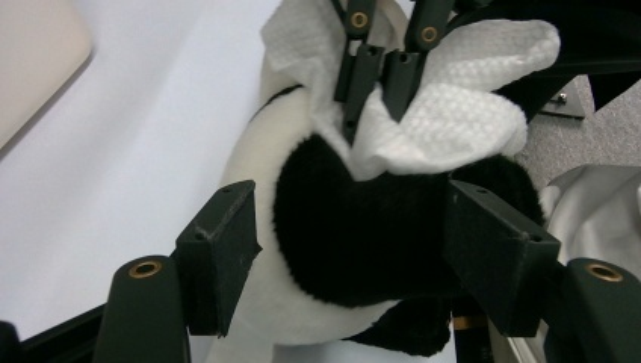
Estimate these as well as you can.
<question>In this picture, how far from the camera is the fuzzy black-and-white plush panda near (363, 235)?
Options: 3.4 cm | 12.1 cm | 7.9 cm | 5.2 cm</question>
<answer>12.1 cm</answer>
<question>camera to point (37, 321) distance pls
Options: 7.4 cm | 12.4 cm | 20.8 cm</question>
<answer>20.8 cm</answer>
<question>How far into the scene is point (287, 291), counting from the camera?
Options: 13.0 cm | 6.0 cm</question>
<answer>13.0 cm</answer>
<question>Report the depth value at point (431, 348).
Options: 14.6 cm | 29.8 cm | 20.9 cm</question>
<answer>20.9 cm</answer>
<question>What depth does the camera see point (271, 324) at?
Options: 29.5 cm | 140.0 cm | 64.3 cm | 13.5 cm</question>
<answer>13.5 cm</answer>
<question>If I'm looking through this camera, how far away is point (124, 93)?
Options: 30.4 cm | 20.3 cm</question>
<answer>30.4 cm</answer>
